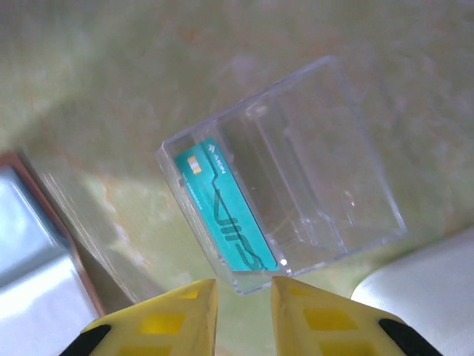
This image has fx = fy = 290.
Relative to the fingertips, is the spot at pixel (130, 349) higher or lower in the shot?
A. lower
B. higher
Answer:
A.
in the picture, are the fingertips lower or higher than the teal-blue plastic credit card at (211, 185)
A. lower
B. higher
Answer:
A.
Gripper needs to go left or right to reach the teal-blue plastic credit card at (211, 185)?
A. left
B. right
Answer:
A.
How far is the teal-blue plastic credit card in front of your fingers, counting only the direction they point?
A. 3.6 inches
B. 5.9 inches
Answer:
A.
